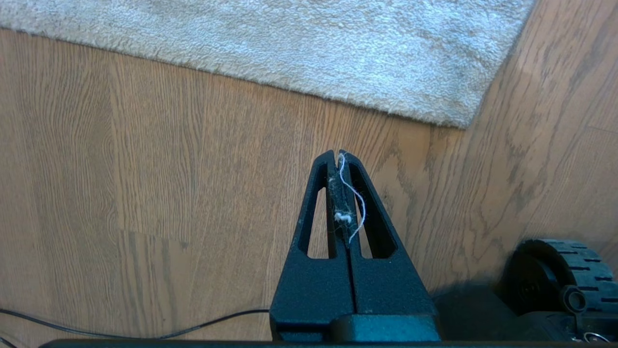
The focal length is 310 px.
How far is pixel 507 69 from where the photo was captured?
39.6 cm

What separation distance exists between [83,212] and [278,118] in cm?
36.8

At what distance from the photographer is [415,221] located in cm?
49.2

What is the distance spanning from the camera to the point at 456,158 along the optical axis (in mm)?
448

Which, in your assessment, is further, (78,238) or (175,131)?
(78,238)

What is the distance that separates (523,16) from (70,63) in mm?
569

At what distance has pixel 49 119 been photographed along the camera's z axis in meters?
0.453

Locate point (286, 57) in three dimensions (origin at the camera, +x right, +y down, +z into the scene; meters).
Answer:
(-0.028, -0.149, 0.392)

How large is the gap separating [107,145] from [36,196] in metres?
0.171

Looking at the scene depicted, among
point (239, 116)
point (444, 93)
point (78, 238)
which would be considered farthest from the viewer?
point (78, 238)

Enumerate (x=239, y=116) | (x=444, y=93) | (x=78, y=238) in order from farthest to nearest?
(x=78, y=238)
(x=239, y=116)
(x=444, y=93)

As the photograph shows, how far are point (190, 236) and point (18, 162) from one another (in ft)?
0.931

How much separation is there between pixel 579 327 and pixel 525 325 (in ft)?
0.185

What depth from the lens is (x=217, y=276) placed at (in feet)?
1.817

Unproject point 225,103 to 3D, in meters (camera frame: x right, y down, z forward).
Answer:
(-0.115, -0.101, 0.431)

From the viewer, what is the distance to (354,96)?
1.272 feet

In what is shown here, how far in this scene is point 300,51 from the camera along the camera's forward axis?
388 millimetres

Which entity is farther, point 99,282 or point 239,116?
point 99,282

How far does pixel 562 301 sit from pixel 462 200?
0.572 ft

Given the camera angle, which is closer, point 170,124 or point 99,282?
point 170,124

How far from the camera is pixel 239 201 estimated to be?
0.491m

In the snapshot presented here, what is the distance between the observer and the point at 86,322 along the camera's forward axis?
0.620 metres

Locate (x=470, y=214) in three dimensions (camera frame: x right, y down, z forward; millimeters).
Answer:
(249, 57, 482)
